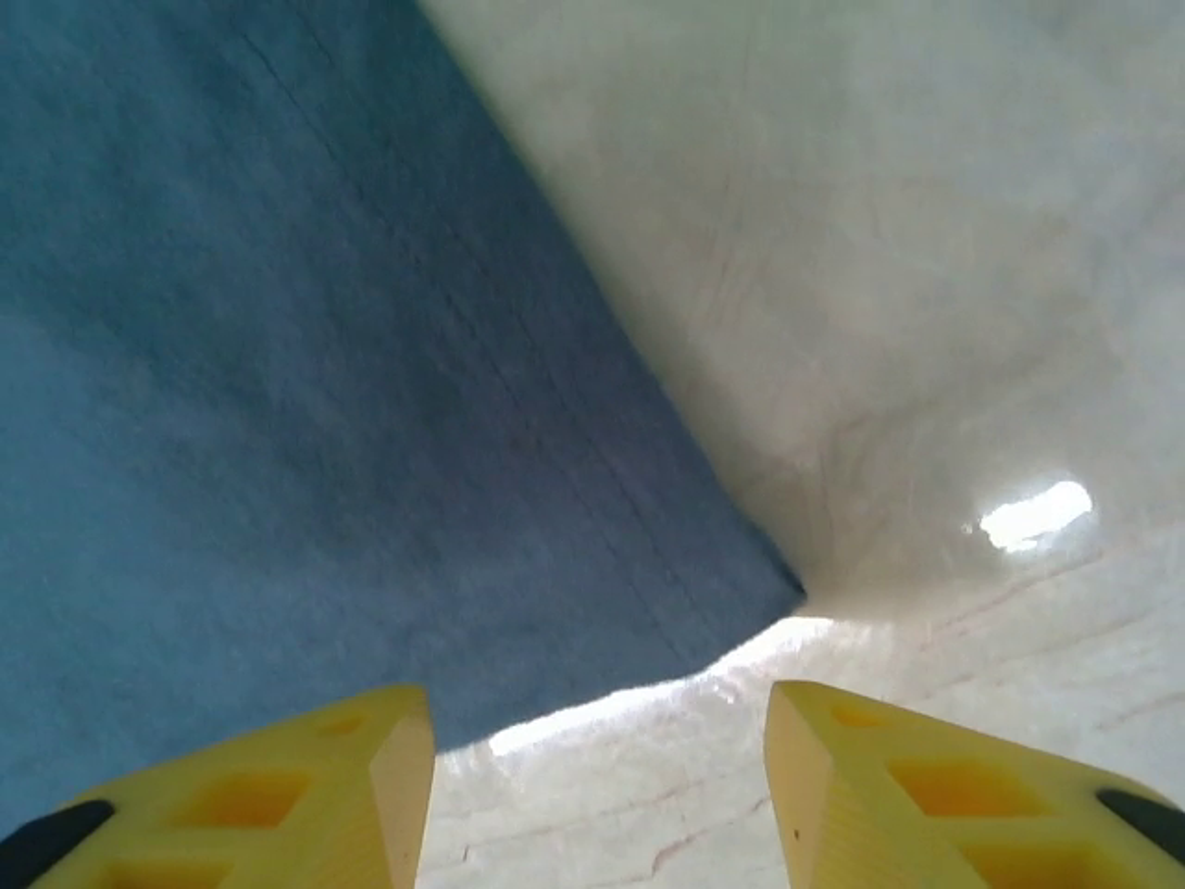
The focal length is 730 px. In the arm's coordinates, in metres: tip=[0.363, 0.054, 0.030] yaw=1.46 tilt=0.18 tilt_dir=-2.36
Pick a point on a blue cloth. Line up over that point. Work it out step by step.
Blue cloth: at (339, 439)
Spot straight below the gripper: (612, 637)
Gap right in the image ≈ -0.039 m
Gap up in the image ≈ 0.031 m
Image right, in the arm's axes = (cos(yaw), sin(yaw)) = (cos(1.46), sin(1.46)) = (0.111, 0.994)
Image up, in the arm's axes = (-sin(yaw), cos(yaw)) = (-0.994, 0.111)
Move = gap right × image right + gap up × image up = -0.039 × (0.111, 0.994) + 0.031 × (-0.994, 0.111) = (-0.035, -0.035) m
Target = tip + move = (0.363, 0.054) + (-0.035, -0.035) = (0.328, 0.019) m
Distance to move = √((-0.035)² + (-0.035)²) = 0.049 m
Lined up already (within 0.02 m)? 0.049 ≥ 0.02, so no
